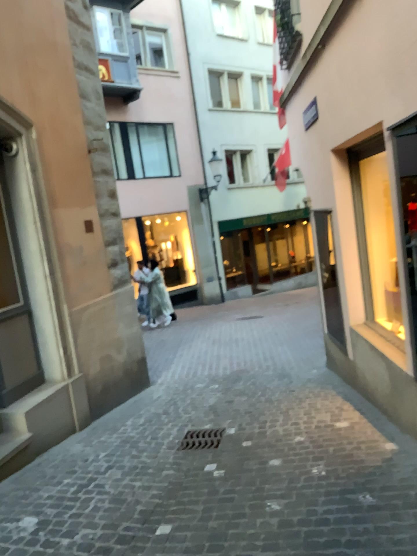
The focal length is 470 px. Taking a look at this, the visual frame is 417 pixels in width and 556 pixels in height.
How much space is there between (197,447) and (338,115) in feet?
9.98

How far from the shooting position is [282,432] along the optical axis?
3.96m

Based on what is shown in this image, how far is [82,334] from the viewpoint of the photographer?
16.1 ft

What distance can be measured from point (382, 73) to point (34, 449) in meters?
3.90

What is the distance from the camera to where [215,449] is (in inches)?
151

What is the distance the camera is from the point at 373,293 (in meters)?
4.53

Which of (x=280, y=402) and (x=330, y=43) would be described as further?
(x=280, y=402)

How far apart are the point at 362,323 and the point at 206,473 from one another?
2197mm

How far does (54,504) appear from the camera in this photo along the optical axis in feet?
10.1

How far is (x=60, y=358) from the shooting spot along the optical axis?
4590 millimetres

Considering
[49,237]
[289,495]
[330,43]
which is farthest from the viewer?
[49,237]

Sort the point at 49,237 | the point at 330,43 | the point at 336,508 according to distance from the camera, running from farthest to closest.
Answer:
the point at 49,237 > the point at 330,43 > the point at 336,508

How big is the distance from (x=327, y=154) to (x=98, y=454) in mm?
3390

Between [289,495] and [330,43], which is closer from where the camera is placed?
[289,495]

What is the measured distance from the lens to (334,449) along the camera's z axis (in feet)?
11.2

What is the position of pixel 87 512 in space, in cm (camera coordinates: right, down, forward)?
(-76, 151, 294)

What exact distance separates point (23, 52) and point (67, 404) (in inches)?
132

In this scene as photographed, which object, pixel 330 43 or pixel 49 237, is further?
pixel 49 237

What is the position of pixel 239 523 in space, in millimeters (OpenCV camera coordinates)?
(176, 1412, 2629)

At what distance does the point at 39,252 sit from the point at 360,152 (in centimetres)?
310

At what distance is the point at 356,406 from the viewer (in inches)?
170

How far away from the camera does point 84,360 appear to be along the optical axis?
4.90 meters

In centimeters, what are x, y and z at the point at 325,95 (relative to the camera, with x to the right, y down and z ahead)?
(109, -162, 431)
